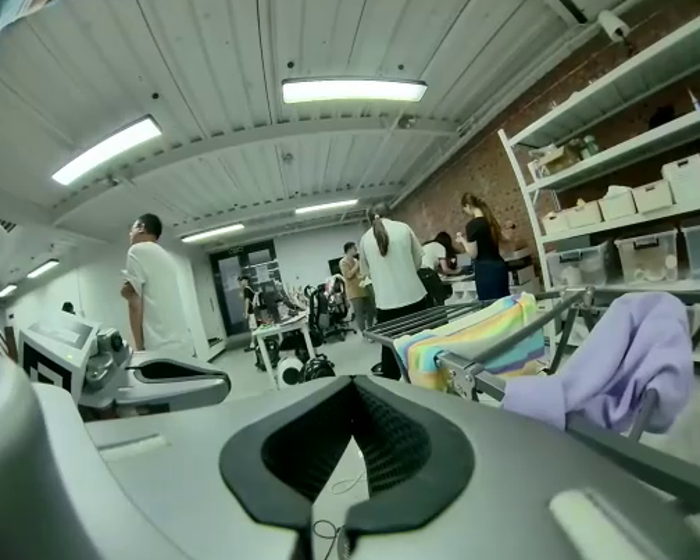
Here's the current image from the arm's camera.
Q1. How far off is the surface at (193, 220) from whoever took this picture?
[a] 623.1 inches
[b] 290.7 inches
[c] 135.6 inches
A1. [c]

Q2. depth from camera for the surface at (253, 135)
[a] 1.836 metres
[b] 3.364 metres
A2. [a]

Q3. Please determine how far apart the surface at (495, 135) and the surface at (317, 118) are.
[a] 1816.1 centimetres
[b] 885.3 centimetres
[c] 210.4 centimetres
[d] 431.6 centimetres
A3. [c]

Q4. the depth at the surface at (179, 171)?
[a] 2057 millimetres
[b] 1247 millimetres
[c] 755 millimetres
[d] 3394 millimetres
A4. [a]

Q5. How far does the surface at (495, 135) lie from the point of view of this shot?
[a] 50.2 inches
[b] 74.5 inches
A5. [b]

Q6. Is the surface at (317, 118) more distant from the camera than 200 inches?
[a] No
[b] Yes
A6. [a]

